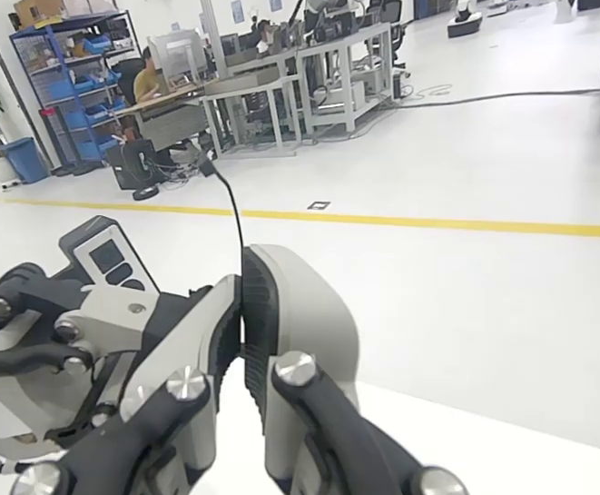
**Can you tell me whether the spot at (152, 417) or the spot at (284, 194) is closer to the camera? Answer in a sentence.**
The spot at (152, 417) is nearer the lens.

